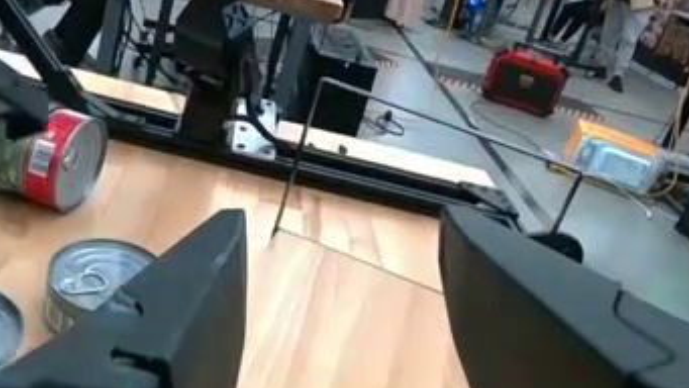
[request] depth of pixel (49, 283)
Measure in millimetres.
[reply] 472 millimetres.
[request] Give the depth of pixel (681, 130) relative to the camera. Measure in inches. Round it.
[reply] The camera is 173 inches from pixel (681, 130).
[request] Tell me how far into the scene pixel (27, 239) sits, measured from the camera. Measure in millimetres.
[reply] Approximately 532 millimetres.
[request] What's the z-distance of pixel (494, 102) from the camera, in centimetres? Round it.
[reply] It's 475 centimetres away.
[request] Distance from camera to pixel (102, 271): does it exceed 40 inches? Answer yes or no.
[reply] no
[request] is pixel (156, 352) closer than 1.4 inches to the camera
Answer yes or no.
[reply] no
